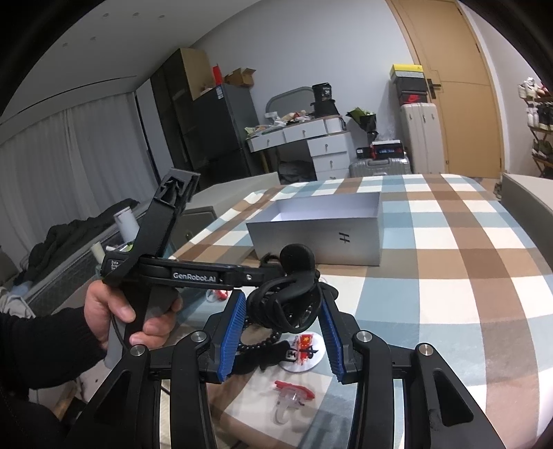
Prompt: The spot at pixel [375, 74] and the spot at pixel [236, 405]: which one is nearer to the camera?
Response: The spot at pixel [236, 405]

Prompt: The spot at pixel [403, 171] and the spot at pixel [349, 289]: which one is nearer to the camera?
Response: The spot at pixel [349, 289]

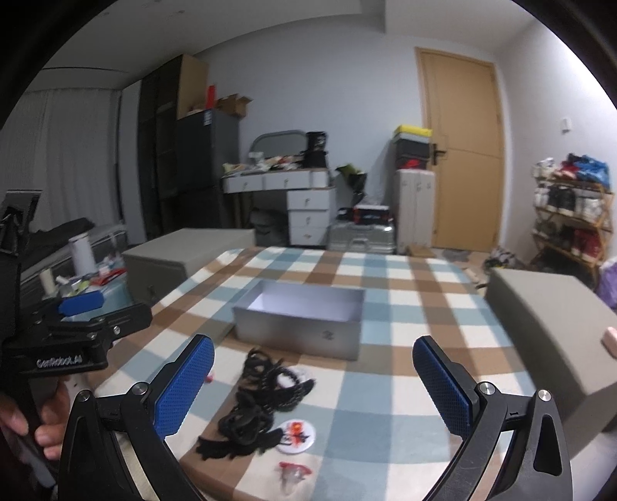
Prompt: The spot at pixel [279, 85] and the spot at pixel [236, 291]: which one is nearer to the camera?
Response: The spot at pixel [236, 291]

Prompt: The spot at pixel [378, 219] and the spot at pixel [209, 410]: which one is nearer to the camera?
Response: The spot at pixel [209, 410]

